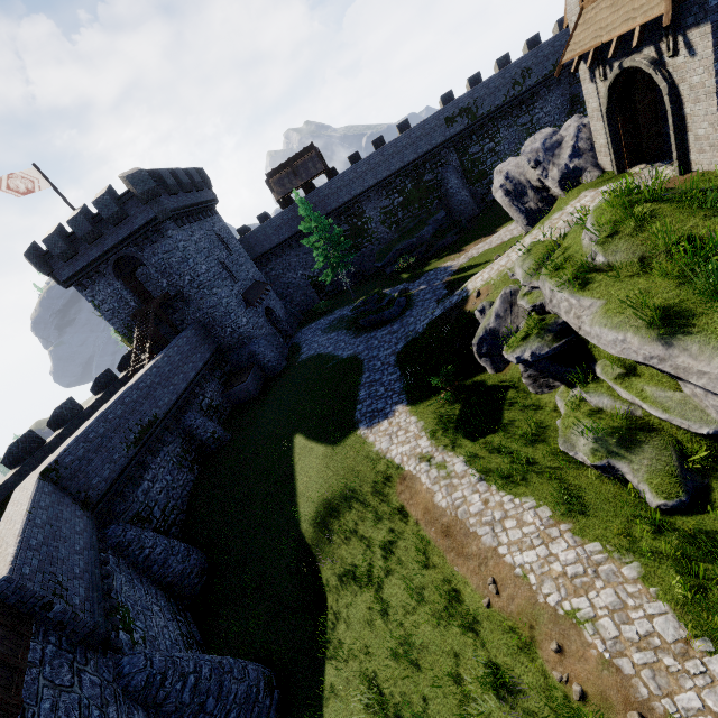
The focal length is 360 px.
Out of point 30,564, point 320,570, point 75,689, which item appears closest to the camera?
point 75,689

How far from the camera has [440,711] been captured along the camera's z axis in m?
8.77

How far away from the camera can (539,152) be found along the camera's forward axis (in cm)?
1789

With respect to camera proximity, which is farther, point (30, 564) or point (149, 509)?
point (149, 509)

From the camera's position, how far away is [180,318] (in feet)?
95.6

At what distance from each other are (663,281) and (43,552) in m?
17.2

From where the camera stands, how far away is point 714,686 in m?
6.07

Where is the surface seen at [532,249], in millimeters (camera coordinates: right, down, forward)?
(6431, -4059, 13320)

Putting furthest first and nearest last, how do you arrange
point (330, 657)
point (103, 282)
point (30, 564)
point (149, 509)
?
point (103, 282), point (149, 509), point (330, 657), point (30, 564)

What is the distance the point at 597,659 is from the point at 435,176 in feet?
127

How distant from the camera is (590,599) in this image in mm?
7816

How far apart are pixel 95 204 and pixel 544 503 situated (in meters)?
30.6

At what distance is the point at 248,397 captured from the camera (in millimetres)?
28375

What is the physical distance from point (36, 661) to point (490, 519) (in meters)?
11.1

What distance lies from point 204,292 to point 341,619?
949 inches

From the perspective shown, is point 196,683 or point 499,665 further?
point 196,683

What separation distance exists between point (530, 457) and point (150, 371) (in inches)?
842

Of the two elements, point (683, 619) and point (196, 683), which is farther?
point (196, 683)

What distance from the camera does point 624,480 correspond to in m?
9.34

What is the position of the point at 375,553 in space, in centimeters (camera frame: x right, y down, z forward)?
(59, 701, 1293)

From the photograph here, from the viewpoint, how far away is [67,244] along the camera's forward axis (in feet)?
84.0

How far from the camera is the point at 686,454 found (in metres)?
8.68

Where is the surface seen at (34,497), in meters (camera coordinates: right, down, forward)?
(-11.20, 4.78, 12.38)
